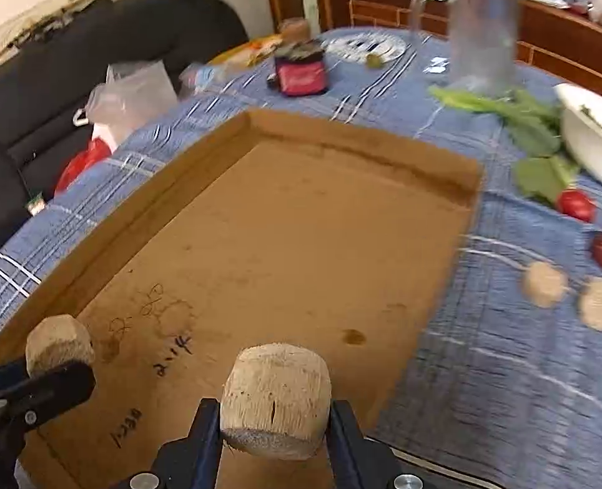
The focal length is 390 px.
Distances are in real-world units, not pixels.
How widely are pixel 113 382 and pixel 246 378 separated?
0.419ft

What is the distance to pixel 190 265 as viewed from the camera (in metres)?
0.25

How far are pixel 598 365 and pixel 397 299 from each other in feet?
0.44

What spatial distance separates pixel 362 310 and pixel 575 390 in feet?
0.44

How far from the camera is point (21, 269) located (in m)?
0.26

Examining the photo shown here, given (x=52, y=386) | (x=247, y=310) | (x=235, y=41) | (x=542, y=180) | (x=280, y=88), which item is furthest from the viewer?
(x=235, y=41)

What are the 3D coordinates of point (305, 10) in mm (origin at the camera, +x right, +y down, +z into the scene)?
(35, -952, 1345)

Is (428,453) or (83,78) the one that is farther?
(83,78)

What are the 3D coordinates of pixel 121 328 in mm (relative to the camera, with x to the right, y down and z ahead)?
(-111, 50, 215)

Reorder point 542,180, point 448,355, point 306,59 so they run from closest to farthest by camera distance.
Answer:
point 448,355 → point 542,180 → point 306,59

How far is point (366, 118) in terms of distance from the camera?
1.194 feet

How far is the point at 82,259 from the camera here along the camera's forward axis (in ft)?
0.75

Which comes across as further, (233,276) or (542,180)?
(542,180)

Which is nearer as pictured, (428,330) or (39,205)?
(428,330)

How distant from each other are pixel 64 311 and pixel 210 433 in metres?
0.19

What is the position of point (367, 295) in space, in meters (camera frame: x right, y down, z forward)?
(0.038, 0.029, 0.216)

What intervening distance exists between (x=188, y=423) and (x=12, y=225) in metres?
0.98

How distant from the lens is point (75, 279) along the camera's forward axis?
226 mm

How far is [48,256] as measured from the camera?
0.27 meters

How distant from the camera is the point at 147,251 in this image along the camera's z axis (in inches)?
10.37

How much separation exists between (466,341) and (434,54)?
1.513 feet

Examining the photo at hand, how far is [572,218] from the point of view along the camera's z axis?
0.23 meters

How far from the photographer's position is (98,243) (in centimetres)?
23.8
